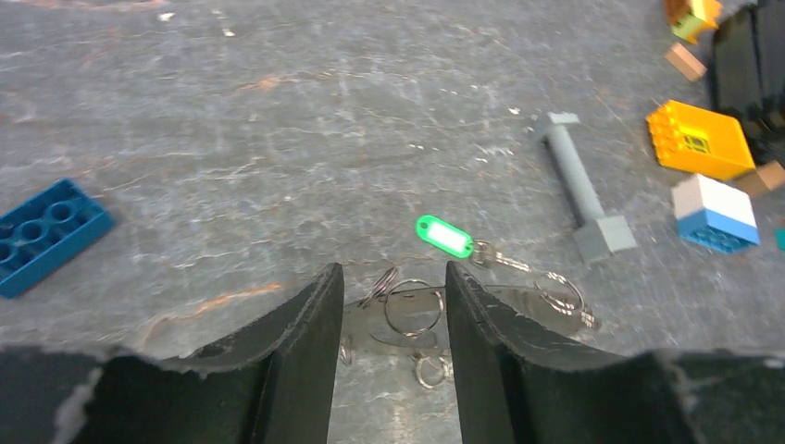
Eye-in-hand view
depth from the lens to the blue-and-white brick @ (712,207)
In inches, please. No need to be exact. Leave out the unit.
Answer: 15
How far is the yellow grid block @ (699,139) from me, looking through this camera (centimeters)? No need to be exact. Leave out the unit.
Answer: 46
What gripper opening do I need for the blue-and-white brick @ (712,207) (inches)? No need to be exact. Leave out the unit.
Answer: 3
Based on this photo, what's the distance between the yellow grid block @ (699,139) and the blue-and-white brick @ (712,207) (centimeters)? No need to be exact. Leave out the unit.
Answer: 13
